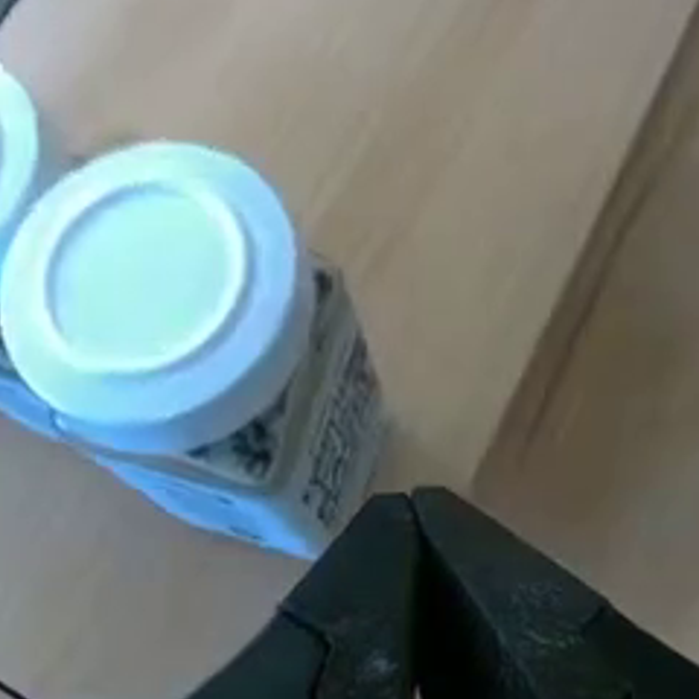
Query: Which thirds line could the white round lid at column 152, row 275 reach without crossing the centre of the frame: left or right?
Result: Left
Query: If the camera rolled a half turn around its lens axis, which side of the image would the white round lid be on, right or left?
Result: Right
